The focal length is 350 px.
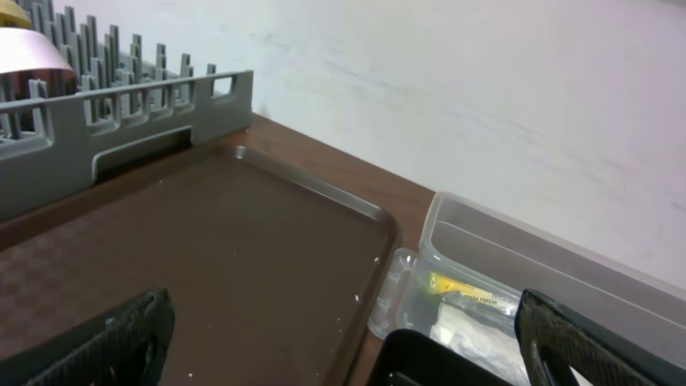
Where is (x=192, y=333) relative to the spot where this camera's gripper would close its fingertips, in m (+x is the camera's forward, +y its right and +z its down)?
(0.167, -0.111, 0.073)

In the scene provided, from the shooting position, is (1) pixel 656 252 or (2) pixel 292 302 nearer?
(2) pixel 292 302

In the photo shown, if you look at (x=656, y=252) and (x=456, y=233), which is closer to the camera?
(x=456, y=233)

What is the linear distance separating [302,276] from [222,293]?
8.0cm

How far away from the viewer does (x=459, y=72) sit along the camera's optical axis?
0.539 m

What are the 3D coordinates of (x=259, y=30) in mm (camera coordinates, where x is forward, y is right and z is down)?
(634, -146, -295)

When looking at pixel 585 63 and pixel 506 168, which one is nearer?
pixel 585 63

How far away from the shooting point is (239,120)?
1.967ft

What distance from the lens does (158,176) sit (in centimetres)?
41.6

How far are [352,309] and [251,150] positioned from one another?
0.292 meters

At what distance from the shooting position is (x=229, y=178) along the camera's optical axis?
0.461 metres

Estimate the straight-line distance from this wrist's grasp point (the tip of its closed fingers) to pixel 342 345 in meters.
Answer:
0.218

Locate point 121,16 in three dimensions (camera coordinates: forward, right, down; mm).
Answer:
(736, -466, -374)

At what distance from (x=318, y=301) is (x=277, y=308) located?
41 mm

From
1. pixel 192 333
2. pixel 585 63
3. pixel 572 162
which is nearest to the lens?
pixel 192 333

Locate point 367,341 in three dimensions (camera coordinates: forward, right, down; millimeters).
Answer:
(302, 24, 131)

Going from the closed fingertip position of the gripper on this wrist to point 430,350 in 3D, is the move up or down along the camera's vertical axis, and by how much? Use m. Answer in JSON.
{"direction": "down", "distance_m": 0.088}

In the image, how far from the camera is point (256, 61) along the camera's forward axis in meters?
0.657

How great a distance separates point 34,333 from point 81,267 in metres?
0.062

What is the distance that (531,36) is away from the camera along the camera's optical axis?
49.1cm

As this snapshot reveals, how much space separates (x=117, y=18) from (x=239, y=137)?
1.470 ft

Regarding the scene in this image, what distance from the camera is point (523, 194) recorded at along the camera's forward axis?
564mm

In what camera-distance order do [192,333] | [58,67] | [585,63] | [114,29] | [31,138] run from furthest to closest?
[114,29]
[585,63]
[58,67]
[31,138]
[192,333]

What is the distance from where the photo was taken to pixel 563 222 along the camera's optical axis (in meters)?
0.557

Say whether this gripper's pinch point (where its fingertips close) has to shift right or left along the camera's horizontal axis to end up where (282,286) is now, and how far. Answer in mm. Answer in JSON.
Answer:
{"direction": "left", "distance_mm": 54}

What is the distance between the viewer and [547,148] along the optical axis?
0.530 meters

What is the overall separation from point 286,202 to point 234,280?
6.02 inches
